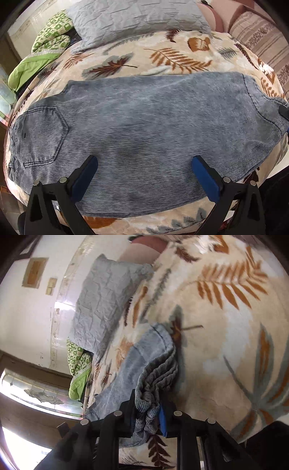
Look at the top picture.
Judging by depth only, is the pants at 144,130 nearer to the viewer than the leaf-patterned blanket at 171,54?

yes

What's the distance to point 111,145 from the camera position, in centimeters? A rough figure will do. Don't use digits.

thirteen centimetres

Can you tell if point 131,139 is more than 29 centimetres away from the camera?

no

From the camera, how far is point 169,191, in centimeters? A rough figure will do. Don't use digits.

ten centimetres

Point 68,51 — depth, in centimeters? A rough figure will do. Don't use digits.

thirty-seven centimetres

